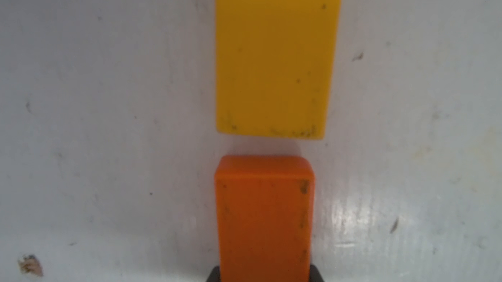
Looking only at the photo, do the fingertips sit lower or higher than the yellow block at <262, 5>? lower
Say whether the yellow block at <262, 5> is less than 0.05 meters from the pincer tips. no
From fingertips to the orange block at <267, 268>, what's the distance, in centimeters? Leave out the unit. 2.5
